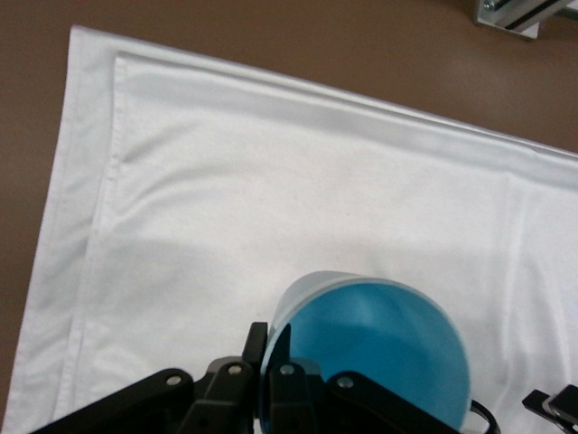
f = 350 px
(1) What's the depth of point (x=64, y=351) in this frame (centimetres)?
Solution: About 32.7cm
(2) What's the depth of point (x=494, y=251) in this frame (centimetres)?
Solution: About 40.9cm
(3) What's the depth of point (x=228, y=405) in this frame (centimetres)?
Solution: About 9.2cm
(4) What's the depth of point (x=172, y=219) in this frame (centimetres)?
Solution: About 34.2cm
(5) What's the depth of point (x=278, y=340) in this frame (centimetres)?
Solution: About 14.2cm
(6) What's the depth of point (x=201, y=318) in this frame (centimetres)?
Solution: About 35.0cm
